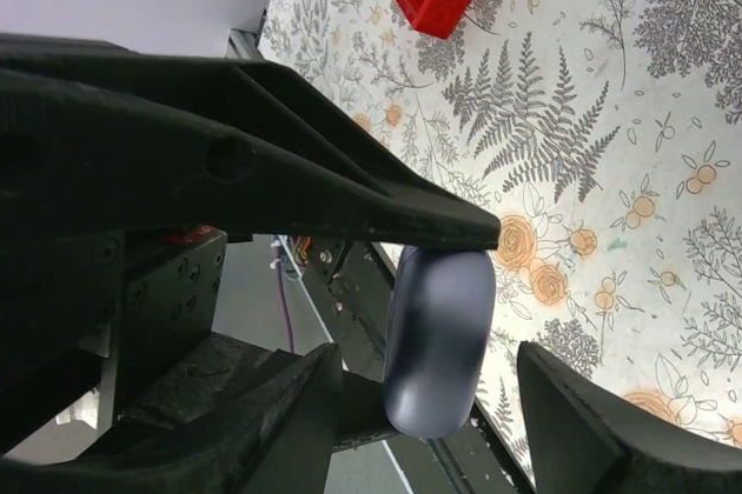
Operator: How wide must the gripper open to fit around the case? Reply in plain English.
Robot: The case is roughly 0.027 m across.
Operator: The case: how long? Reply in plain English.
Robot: A ruler laid along the case would read about 0.053 m.
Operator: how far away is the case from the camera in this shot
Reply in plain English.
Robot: Along the camera's viewing axis, the case is 0.132 m out.
